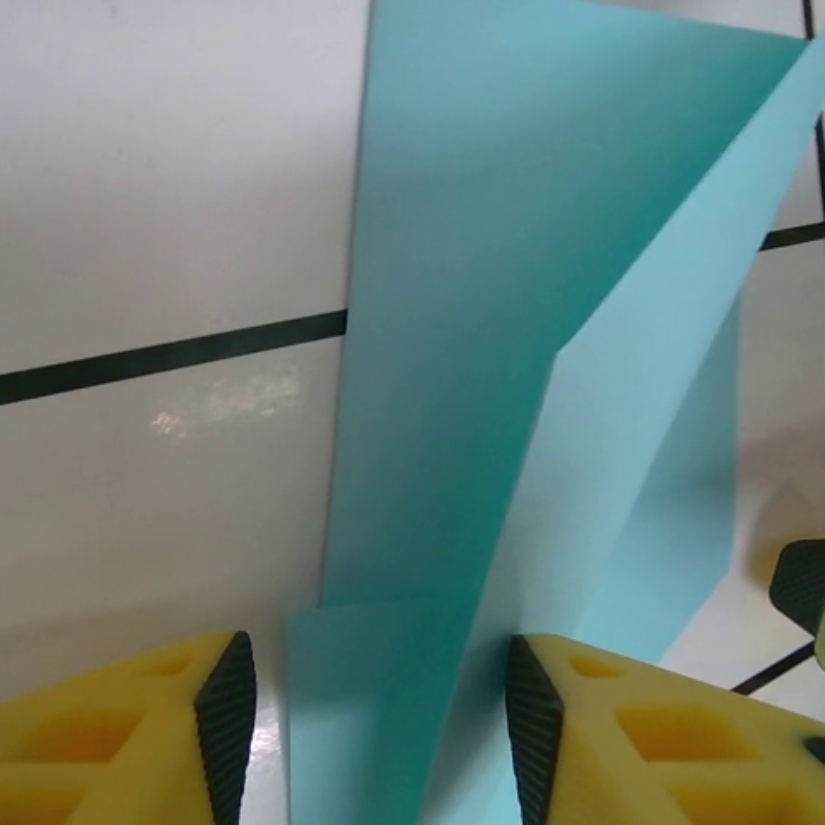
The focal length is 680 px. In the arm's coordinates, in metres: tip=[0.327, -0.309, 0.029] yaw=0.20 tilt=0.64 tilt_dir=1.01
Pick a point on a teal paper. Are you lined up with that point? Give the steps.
Teal paper: pixel (578, 164)
Going straight down, the gripper lands at: (330, 626)
Offset right in the image ≈ 0.050 m
Offset up in the image ≈ 0.082 m
Image right, in the arm's axes = (cos(yaw), sin(yaw)) = (cos(0.20), sin(0.20)) = (0.980, 0.199)
Image up, in the arm's axes = (-sin(yaw), cos(yaw)) = (-0.199, 0.980)
Move = offset right · image right + offset up · image up = 0.050 · (0.980, 0.199) + 0.082 · (-0.199, 0.980) = (0.033, 0.090) m
Target = tip + move = (0.327, -0.309) + (0.033, 0.090) = (0.360, -0.219) m
Distance to move = √(0.033² + 0.090²) = 0.096 m
Lined up (within 0.02 m)? 0.096 ≥ 0.02, so no
